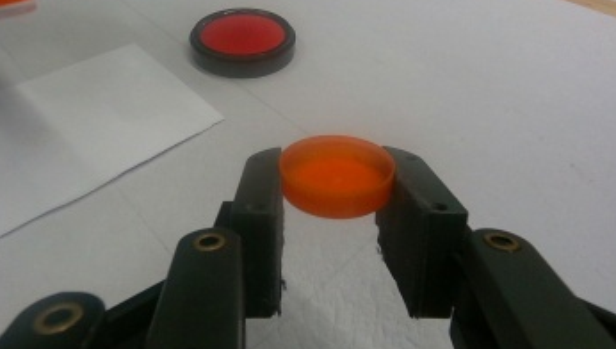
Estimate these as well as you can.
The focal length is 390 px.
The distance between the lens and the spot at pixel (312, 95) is 0.230 m.
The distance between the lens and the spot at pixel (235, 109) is 0.217 m.
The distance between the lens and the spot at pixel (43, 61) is 0.237 m.
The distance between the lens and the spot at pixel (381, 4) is 0.317 m.
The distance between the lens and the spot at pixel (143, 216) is 0.166 m.
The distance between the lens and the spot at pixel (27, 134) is 0.194 m.
